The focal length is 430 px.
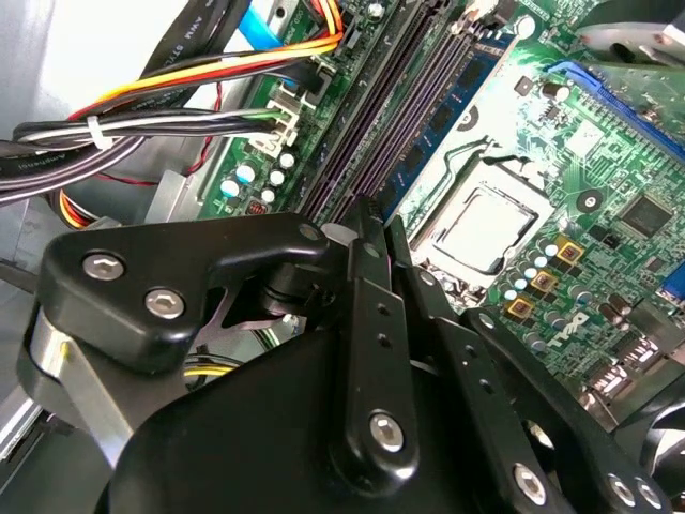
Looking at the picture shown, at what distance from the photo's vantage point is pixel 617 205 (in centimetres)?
19.8

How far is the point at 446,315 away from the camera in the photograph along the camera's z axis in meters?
0.12

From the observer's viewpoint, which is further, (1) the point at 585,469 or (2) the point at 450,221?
(2) the point at 450,221

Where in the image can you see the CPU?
(482, 224)

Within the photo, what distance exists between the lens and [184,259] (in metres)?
0.09

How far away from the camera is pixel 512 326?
23.0 centimetres

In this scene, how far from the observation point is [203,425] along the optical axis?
61 mm

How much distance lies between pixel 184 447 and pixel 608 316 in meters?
0.24

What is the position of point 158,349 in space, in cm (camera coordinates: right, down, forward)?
(-3.0, 1.6, 6.9)

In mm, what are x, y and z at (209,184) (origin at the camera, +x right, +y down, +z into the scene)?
(-59, -31, 191)

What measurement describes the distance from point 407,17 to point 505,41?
3.5 cm

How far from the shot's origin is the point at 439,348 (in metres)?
0.10

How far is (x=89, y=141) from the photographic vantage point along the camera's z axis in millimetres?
124

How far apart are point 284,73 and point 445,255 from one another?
11.4 centimetres

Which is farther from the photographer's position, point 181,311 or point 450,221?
point 450,221

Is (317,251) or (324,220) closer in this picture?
(317,251)

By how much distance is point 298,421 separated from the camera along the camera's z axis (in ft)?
0.23

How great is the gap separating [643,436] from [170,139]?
0.25 metres
